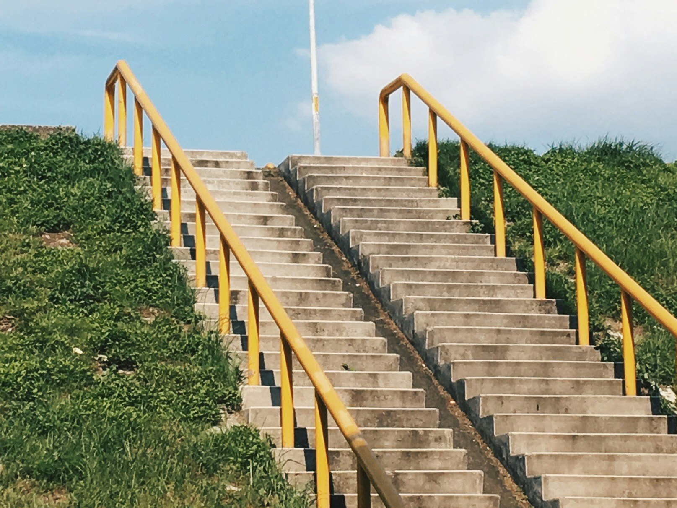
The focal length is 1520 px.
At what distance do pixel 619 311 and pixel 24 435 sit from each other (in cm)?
619

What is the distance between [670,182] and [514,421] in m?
8.05

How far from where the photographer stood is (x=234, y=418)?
12.3 m

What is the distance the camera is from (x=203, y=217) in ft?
47.6

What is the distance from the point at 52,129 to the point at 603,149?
7516mm

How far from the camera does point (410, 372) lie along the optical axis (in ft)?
44.1

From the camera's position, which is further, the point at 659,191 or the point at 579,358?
the point at 659,191

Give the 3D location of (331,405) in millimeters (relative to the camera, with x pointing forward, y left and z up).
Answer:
(10320, 54, -1005)

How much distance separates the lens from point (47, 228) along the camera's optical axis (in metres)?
15.9

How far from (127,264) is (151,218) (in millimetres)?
1226

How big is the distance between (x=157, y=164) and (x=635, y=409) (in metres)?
5.93

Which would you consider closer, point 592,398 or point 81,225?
point 592,398

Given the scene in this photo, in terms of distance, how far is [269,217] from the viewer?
53.3 ft

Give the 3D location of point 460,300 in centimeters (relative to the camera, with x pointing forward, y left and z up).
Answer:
(1452, -114, -43)

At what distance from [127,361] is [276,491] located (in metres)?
2.53

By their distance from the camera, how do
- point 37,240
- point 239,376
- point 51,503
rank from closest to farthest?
point 51,503 → point 239,376 → point 37,240

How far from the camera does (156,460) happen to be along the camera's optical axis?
11234 millimetres

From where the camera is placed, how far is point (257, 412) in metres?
12.3

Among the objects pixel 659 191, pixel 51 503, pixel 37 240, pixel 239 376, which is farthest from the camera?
pixel 659 191

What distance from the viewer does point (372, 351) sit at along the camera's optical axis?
1342 centimetres

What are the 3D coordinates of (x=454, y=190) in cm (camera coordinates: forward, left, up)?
(1804, -135, 75)

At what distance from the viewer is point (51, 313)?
13.7 meters

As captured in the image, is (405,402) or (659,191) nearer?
(405,402)
